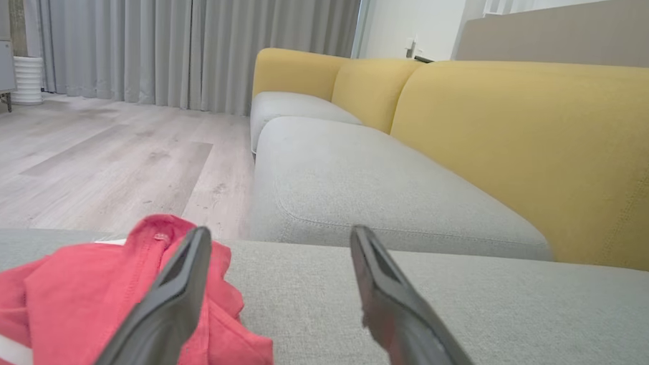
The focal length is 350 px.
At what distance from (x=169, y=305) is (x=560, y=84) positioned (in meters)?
1.015

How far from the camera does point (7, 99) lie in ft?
7.083

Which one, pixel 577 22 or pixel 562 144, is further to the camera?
pixel 577 22

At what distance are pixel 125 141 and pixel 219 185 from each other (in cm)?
85.3

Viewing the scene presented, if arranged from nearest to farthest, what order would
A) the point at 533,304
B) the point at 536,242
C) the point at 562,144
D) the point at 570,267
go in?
the point at 533,304, the point at 570,267, the point at 536,242, the point at 562,144

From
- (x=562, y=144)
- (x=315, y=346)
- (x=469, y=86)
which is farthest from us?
(x=469, y=86)

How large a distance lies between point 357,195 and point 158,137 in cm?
190.0

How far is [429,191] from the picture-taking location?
759 mm

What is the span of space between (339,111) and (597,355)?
6.084ft

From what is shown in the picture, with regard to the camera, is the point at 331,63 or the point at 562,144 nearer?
the point at 562,144

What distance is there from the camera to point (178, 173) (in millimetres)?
1624

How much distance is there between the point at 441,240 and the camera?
0.638m

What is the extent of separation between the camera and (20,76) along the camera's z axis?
2328 millimetres

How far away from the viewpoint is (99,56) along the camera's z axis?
3.075m

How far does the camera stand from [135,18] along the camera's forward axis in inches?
120.54

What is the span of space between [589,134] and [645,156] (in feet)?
0.366

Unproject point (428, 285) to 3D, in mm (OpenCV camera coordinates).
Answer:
(106, 107, 370)

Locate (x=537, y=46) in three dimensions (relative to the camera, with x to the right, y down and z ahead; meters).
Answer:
(0.753, -0.481, 1.366)

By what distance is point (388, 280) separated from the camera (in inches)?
3.24

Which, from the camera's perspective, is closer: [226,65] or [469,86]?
[469,86]

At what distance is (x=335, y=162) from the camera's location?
0.846 m

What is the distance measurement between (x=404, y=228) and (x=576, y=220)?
379mm

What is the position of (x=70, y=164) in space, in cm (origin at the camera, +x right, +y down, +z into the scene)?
(-116.3, -9.0, 147.4)
